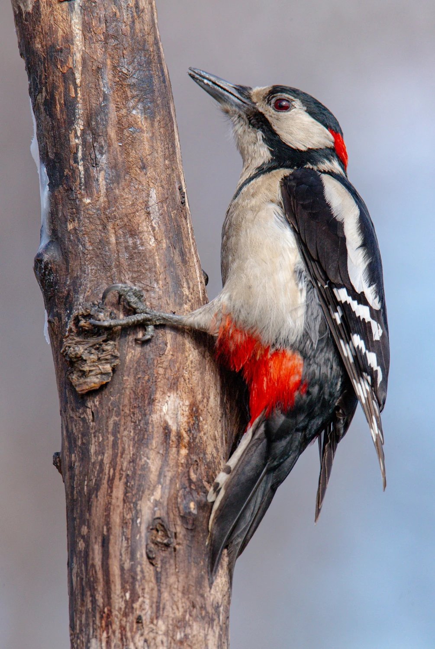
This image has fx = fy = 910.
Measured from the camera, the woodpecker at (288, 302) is 377 mm away.
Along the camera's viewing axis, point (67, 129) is 352 mm out.
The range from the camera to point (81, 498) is 314 mm.
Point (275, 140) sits 443 mm from the camera.
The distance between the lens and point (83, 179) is 350 mm.
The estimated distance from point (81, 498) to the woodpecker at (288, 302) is 121 mm.
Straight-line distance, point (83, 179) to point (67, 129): 21 mm.
